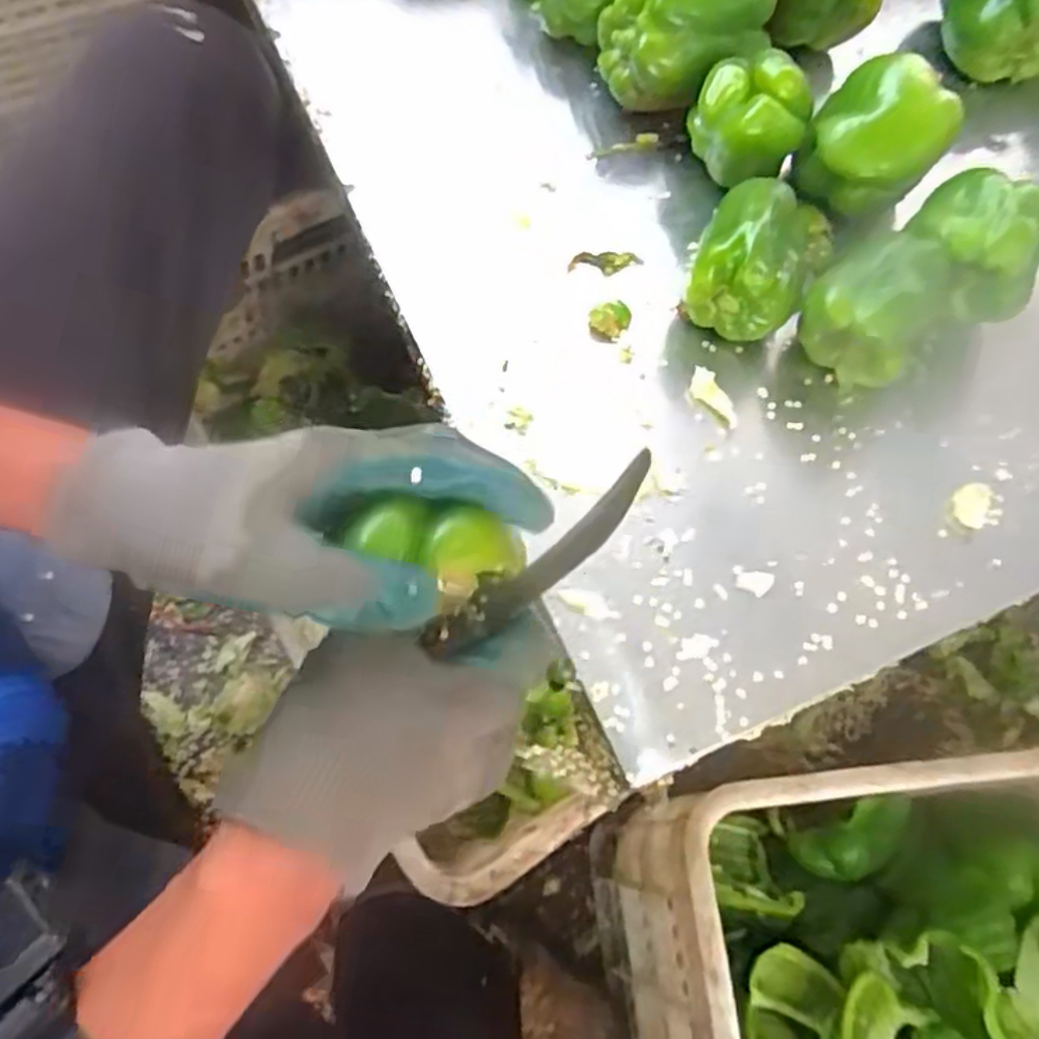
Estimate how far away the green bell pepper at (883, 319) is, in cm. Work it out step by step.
Edges: (931, 241), (825, 373)
True size ≈ 10.9 cm
Size in the image = √((931 − 825)² + (373 − 241)²) = 169 px
Focal length ≈ 830 px
Depth = focal length × true size ÷ size in the image = 830 × 10.9 ÷ 169 = 53.5 cm
